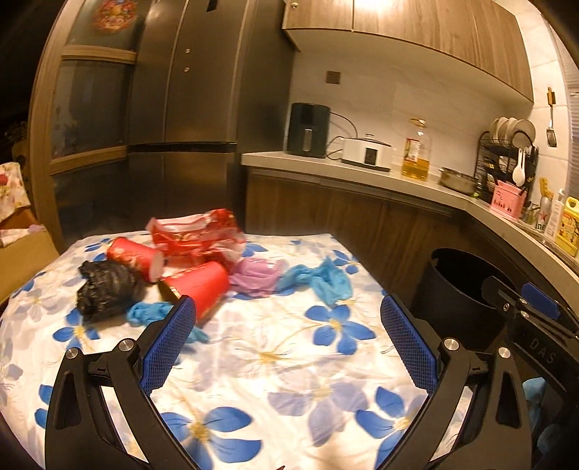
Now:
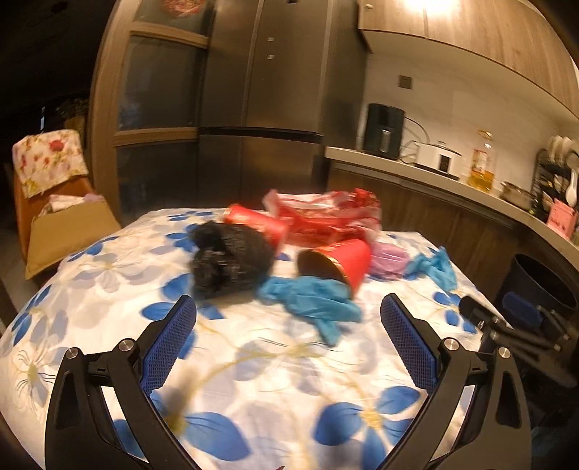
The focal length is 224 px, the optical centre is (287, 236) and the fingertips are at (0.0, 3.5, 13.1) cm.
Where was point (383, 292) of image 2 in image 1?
[242, 311]
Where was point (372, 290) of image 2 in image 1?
[232, 309]
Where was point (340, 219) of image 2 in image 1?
[204, 241]
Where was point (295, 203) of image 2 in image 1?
[176, 227]
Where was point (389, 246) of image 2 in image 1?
[255, 263]
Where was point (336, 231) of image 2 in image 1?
[195, 255]
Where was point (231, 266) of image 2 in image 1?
[97, 298]
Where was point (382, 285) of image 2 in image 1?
[244, 304]
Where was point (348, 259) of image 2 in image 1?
[196, 285]
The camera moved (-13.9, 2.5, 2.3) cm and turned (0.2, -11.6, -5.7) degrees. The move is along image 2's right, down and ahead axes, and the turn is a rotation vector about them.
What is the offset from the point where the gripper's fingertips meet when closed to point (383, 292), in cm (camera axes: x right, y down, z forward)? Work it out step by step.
In image 1: (242, 311)
Lens distortion: too large to triangulate
Depth by eye ~ 27.7 cm
Right of the camera ~ 12.9 cm
Down from the camera ~ 7.5 cm
Offset = (right, down, depth) - fingertips = (12.9, 7.5, 27.7) - (0.0, 3.5, 13.1) = (12.9, 4.0, 14.6) cm
Between the fingers? no
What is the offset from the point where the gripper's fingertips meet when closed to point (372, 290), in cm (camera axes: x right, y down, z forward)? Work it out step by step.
In image 1: (232, 309)
Lens distortion: too large to triangulate
Depth by eye ~ 27.9 cm
Right of the camera ~ 11.4 cm
Down from the camera ~ 7.2 cm
Offset = (right, down, depth) - fingertips = (11.4, 7.2, 27.9) - (0.0, 3.5, 13.1) = (11.4, 3.7, 14.8) cm
Between the fingers? no
